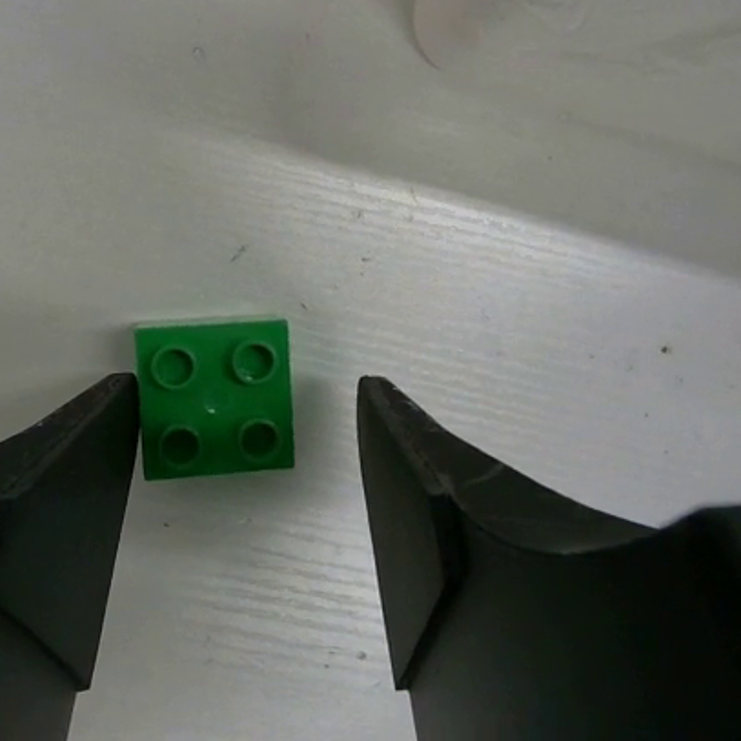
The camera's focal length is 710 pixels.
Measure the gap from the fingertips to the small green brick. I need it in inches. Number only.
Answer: 0.4
